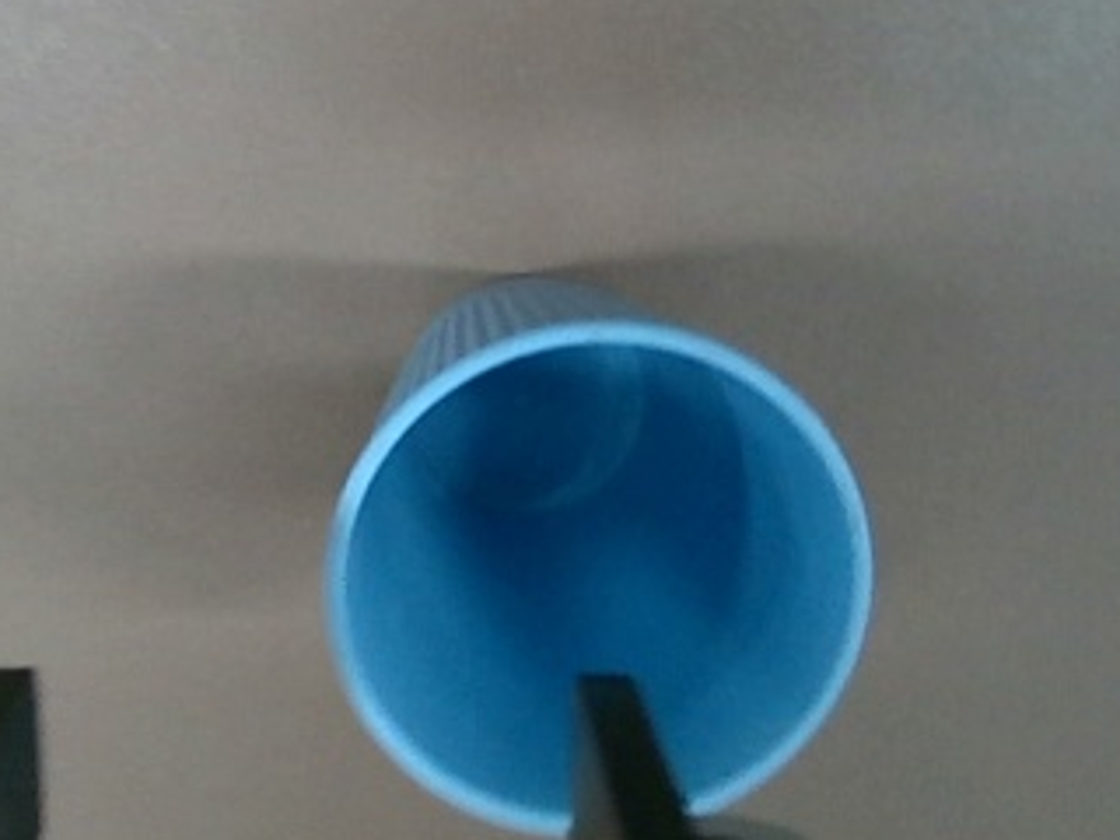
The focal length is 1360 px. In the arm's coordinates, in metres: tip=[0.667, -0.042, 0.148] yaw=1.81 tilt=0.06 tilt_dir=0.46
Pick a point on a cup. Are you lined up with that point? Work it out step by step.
Cup: pixel (589, 488)
Spot straight below the gripper: (332, 452)
Offset right in the image: about 0.059 m
Offset up in the image: about -0.009 m
Image right, in the arm's axes = (cos(yaw), sin(yaw)) = (cos(1.81), sin(1.81)) = (-0.237, 0.972)
Image up, in the arm's axes = (-sin(yaw), cos(yaw)) = (-0.972, -0.237)
Move = offset right * image right + offset up * image up = 0.059 * (-0.237, 0.972) + (-0.009) * (-0.972, -0.237) = (-0.005, 0.059) m
Goal = tip + move = (0.667, -0.042) + (-0.005, 0.059) = (0.662, 0.017) m
Length of the move = sqrt((-0.005)^2 + 0.059^2) = 0.059 m
Lined up (within 0.02 m)? 0.059 >= 0.02, so no
